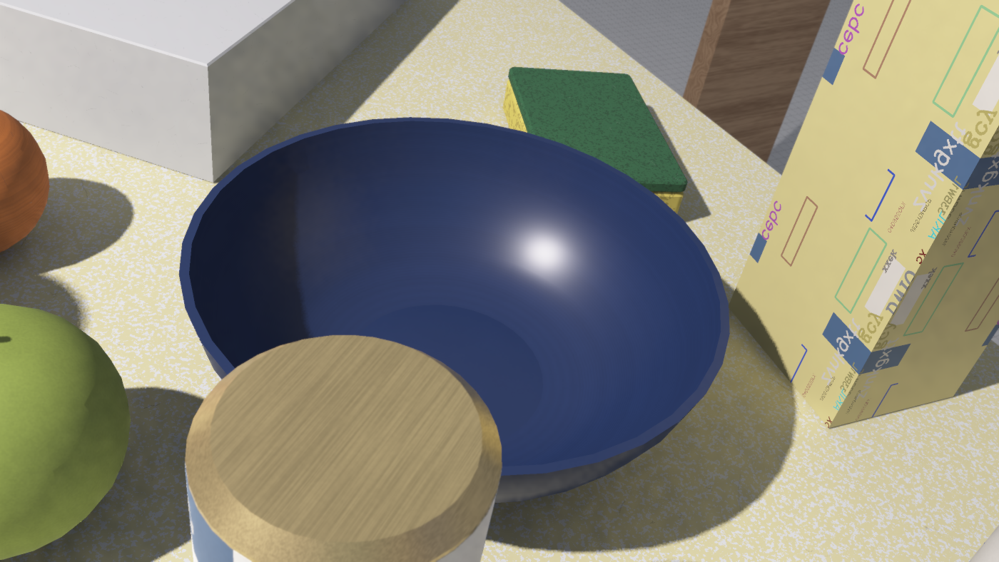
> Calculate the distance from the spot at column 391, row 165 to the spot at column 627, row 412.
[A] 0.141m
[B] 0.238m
[A]
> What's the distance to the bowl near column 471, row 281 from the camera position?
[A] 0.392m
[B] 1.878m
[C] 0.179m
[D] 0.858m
[A]
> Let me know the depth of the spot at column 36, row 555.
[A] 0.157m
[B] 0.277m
[B]
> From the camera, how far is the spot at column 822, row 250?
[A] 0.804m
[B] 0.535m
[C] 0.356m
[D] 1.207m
[C]
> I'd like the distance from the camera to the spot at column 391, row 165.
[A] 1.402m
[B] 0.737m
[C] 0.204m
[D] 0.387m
[D]
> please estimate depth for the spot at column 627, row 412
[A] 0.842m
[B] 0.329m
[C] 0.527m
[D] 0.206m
[B]
